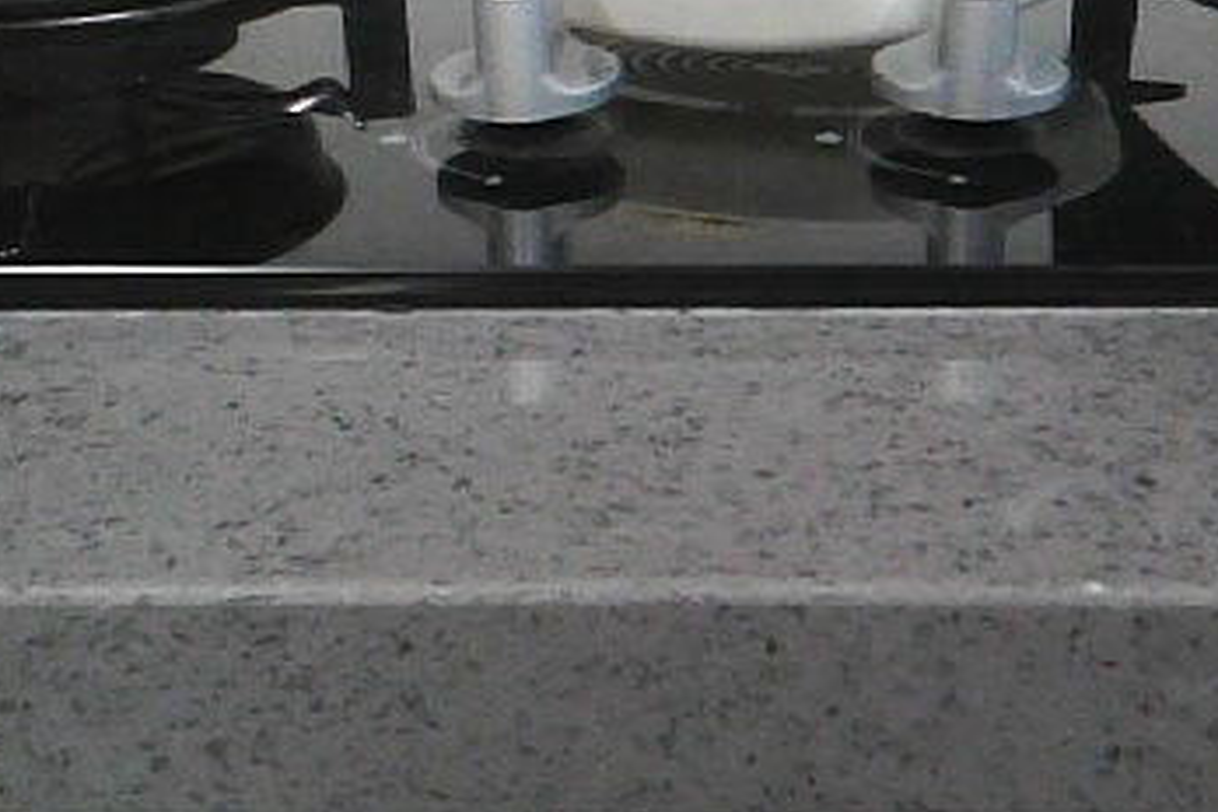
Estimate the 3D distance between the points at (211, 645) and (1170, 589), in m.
0.131
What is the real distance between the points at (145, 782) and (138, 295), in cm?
9.9
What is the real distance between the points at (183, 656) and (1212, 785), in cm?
14.5
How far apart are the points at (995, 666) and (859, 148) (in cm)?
18.4
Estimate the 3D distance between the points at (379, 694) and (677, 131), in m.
0.195
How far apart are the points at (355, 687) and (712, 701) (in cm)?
4.9
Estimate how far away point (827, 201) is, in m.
0.398
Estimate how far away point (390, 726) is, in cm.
24.0
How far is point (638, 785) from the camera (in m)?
0.245
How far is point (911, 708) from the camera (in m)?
0.239
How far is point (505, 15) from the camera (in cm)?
34.1
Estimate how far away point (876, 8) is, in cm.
38.2
